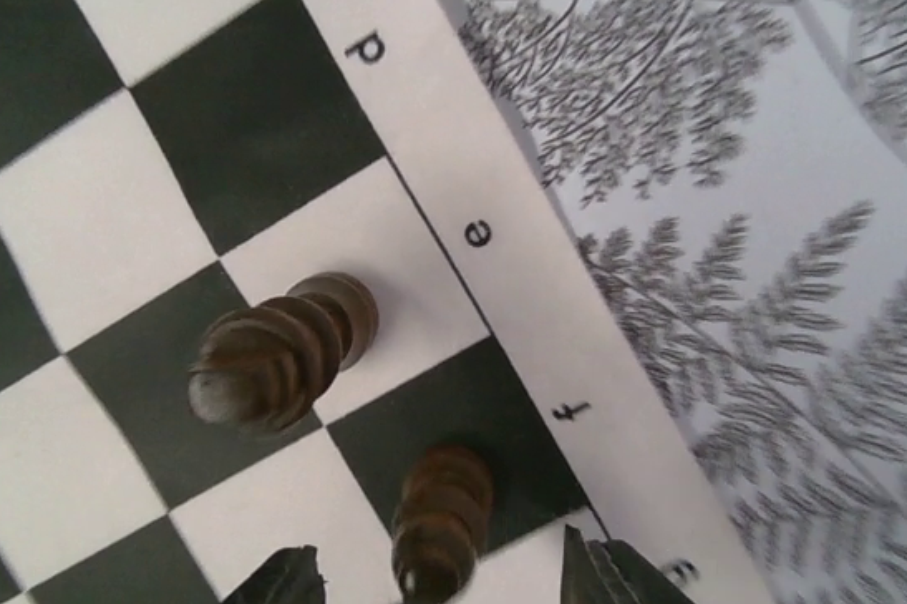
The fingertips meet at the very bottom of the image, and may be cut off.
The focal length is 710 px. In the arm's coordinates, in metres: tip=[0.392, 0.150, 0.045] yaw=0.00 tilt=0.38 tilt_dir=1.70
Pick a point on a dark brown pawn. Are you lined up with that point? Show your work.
Dark brown pawn: at (281, 345)
Going straight down, the gripper lands at: (456, 582)
Error right in the picture ~ -0.021 m
Error up in the picture ~ 0.033 m
Picture right, in the arm's axes = (cos(yaw), sin(yaw)) = (cos(0.00), sin(0.00)) = (1.000, 0.000)
Picture up, in the arm's axes = (-sin(yaw), cos(yaw)) = (0.000, 1.000)
Move = error right * picture right + error up * picture up = -0.021 * (1.000, 0.000) + 0.033 * (0.000, 1.000) = (-0.021, 0.033) m
Target = tip + move = (0.392, 0.150) + (-0.021, 0.033) = (0.371, 0.183) m
Distance to move = sqrt((-0.021)**2 + 0.033**2) = 0.039 m
Lined up (within 0.02 m)? 0.039 >= 0.02, so no
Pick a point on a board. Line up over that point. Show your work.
Board: at (90, 126)
Going straight down, the gripper lands at: (456, 582)
Error right in the picture ~ -0.071 m
Error up in the picture ~ 0.071 m
Picture right, in the arm's axes = (cos(yaw), sin(yaw)) = (cos(0.00), sin(0.00)) = (1.000, 0.000)
Picture up, in the arm's axes = (-sin(yaw), cos(yaw)) = (0.000, 1.000)
Move = error right * picture right + error up * picture up = -0.071 * (1.000, 0.000) + 0.071 * (0.000, 1.000) = (-0.071, 0.071) m
Target = tip + move = (0.392, 0.150) + (-0.071, 0.071) = (0.321, 0.221) m
Distance to move = sqrt((-0.071)**2 + 0.071**2) = 0.100 m
Already lined up (within 0.02 m)? 0.100 >= 0.02, so no
